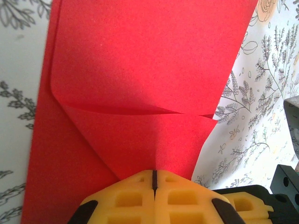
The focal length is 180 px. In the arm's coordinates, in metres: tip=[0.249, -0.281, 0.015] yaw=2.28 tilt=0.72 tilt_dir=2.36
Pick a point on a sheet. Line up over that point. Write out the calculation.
Sheet: at (149, 61)
Where the gripper would land: (152, 177)
Offset right in the image ~ 0.000 m
Offset up in the image ~ 0.060 m
Image right, in the arm's axes = (cos(yaw), sin(yaw)) = (cos(2.28), sin(2.28)) = (-0.651, 0.759)
Image up, in the arm's axes = (-sin(yaw), cos(yaw)) = (-0.759, -0.651)
Move = offset right * image right + offset up * image up = 0.000 * (-0.651, 0.759) + 0.060 * (-0.759, -0.651) = (-0.046, -0.039) m
Target = tip + move = (0.249, -0.281) + (-0.046, -0.039) = (0.203, -0.320) m
Distance to move = sqrt((-0.046)**2 + (-0.039)**2) = 0.060 m
Lined up to begin with (within 0.02 m)? 0.060 >= 0.02, so no
